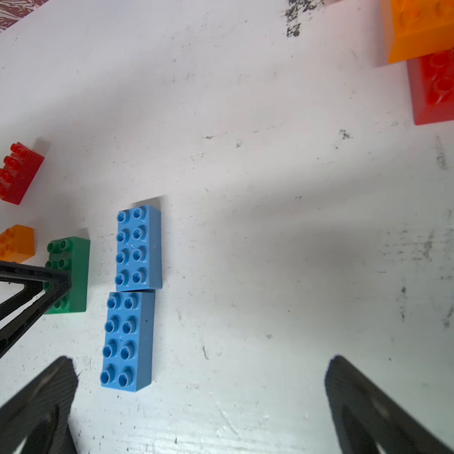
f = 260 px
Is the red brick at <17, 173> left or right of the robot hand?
left

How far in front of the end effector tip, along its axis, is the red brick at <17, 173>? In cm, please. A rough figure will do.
23 cm

